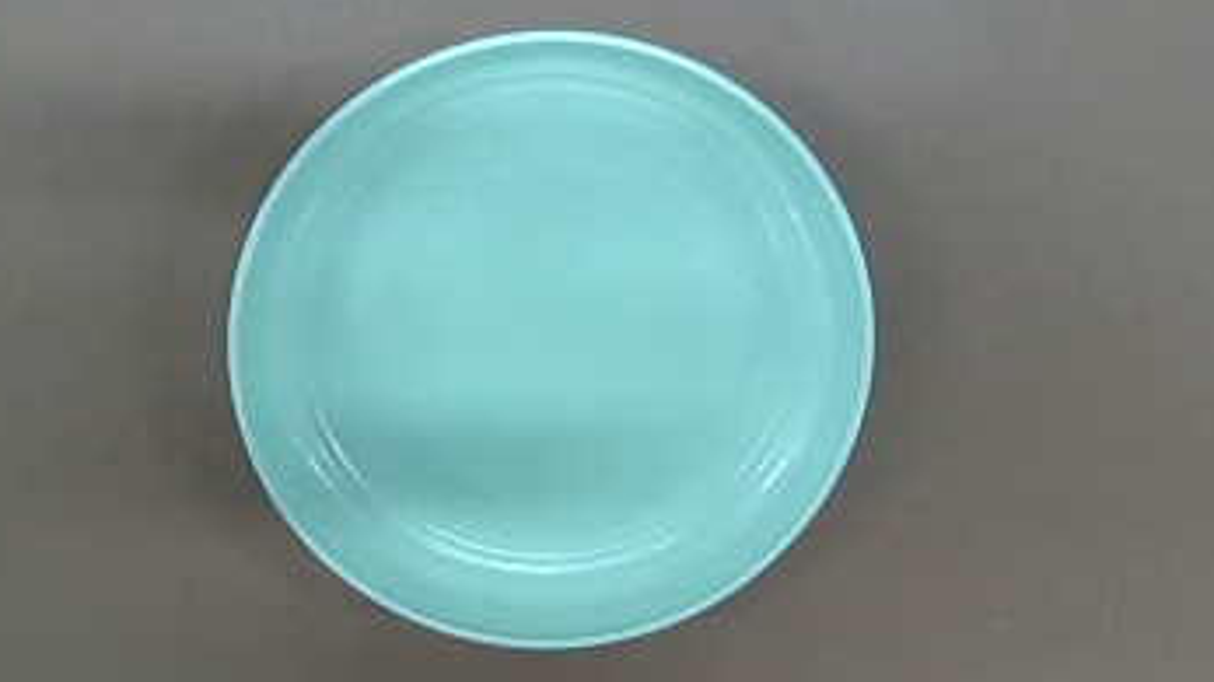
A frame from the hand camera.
Input: need width of the green plate at (554, 313)
Use cm. No need to be exact.
Output: 20 cm.
Input: Estimate the camera's range to the green plate at (554, 313). Use cm. No need to be exact.
Output: 43 cm.
